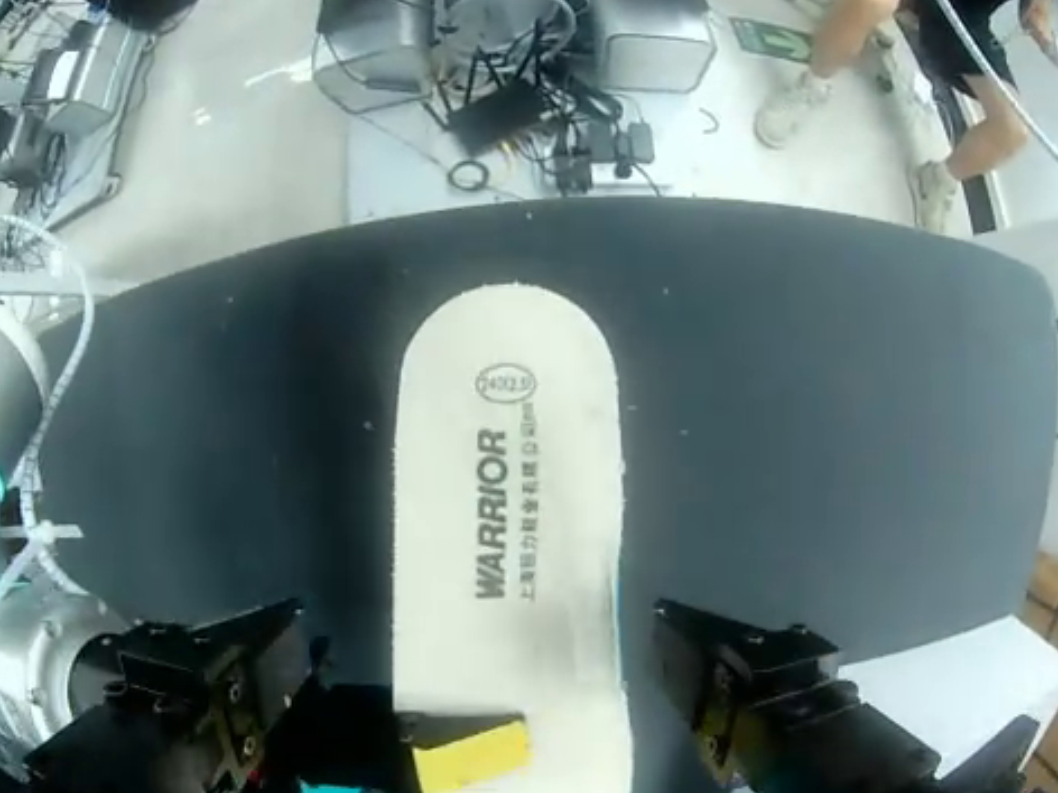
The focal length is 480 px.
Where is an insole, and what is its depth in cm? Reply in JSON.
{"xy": [509, 424], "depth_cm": 13.5}
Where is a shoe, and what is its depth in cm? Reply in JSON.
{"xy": [787, 106], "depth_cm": 73.4}
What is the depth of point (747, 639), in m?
0.073
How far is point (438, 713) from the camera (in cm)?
13.8
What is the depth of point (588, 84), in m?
0.756
